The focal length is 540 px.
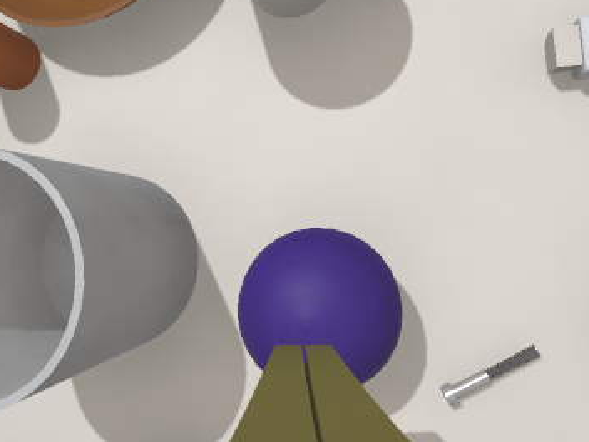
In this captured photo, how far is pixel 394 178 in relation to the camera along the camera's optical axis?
25.1 centimetres

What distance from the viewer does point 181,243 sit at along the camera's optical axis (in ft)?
0.814

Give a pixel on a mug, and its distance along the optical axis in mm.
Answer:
(7,275), 252 mm

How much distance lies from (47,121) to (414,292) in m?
0.210

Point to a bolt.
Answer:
[487, 375]

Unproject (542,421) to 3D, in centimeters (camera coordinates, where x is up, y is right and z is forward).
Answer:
(-8.5, 10.6, 24.0)

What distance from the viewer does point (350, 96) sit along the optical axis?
0.838 ft

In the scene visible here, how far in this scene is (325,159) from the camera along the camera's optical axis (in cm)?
25.7

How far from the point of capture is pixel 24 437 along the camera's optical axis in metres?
0.283

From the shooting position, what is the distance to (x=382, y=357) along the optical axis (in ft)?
0.668

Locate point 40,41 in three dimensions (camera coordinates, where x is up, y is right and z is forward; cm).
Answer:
(9.9, -13.9, 28.5)

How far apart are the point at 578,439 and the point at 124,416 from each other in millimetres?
208

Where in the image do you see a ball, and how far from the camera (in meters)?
(322, 300), 0.191 meters

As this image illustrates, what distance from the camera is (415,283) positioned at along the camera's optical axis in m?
0.249

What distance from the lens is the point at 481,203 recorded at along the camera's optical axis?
245 mm
